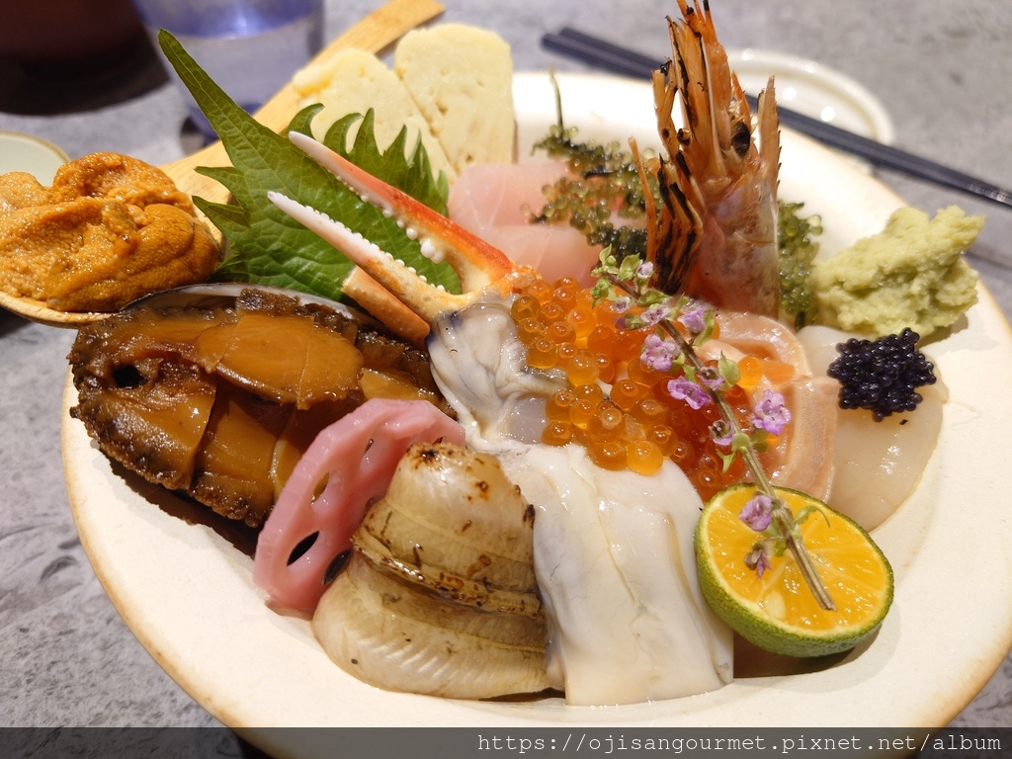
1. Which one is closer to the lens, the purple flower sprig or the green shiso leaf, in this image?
The purple flower sprig.
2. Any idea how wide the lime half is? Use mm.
About 32 mm.
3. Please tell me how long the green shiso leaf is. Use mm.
About 82 mm.
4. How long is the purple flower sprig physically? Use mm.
About 73 mm.
